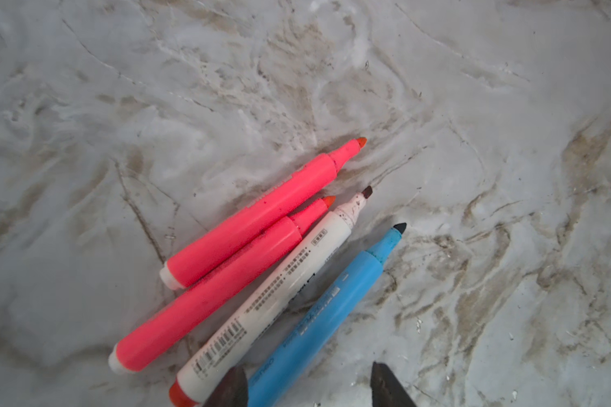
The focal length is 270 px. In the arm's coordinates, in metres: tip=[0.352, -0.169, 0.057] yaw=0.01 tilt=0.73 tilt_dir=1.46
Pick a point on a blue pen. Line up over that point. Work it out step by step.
Blue pen: at (331, 303)
Where the gripper would land: (305, 361)
Gap right in the picture ≈ 0.012 m
Gap up in the picture ≈ 0.023 m
Picture right, in the arm's axes = (cos(yaw), sin(yaw)) = (cos(0.01), sin(0.01)) = (1.000, 0.010)
Picture up, in the arm's axes = (-sin(yaw), cos(yaw)) = (-0.010, 1.000)
Move = gap right × picture right + gap up × picture up = 0.012 × (1.000, 0.010) + 0.023 × (-0.010, 1.000) = (0.012, 0.023) m
Target = tip + move = (0.352, -0.169) + (0.012, 0.023) = (0.364, -0.146) m
Length of the move = √(0.012² + 0.023²) = 0.026 m
Already lined up (within 0.02 m)? 0.026 ≥ 0.02, so no
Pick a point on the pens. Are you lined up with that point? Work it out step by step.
Pens: at (221, 281)
Where the gripper would land: (305, 361)
Gap right in the picture ≈ -0.039 m
Gap up in the picture ≈ 0.032 m
Picture right, in the arm's axes = (cos(yaw), sin(yaw)) = (cos(0.01), sin(0.01)) = (1.000, 0.010)
Picture up, in the arm's axes = (-sin(yaw), cos(yaw)) = (-0.010, 1.000)
Move = gap right × picture right + gap up × picture up = -0.039 × (1.000, 0.010) + 0.032 × (-0.010, 1.000) = (-0.039, 0.032) m
Target = tip + move = (0.352, -0.169) + (-0.039, 0.032) = (0.313, -0.137) m
Length of the move = √((-0.039)² + 0.032²) = 0.050 m
Lined up (within 0.02 m)? 0.050 ≥ 0.02, so no
